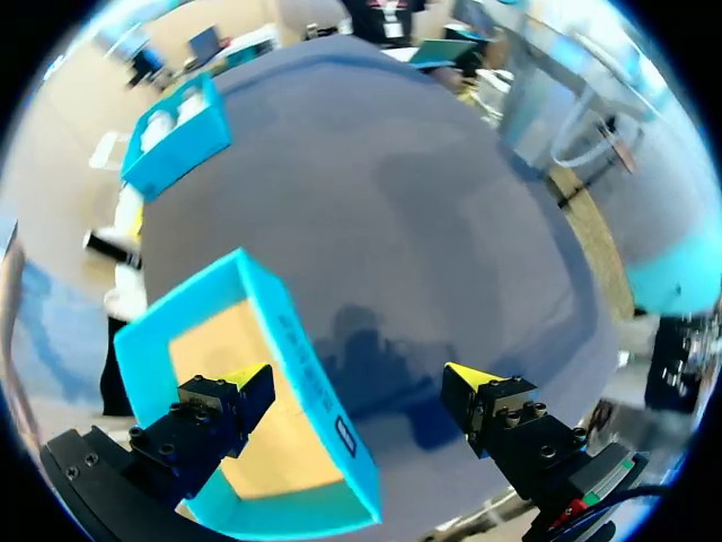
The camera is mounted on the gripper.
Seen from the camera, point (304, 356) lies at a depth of 0.29 m.
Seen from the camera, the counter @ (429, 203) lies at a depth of 0.42 m.
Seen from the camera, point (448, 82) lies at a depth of 1.00 m.
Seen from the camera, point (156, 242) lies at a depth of 0.42 m.
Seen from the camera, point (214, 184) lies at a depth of 0.45 m.
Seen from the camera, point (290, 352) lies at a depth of 0.25 m.
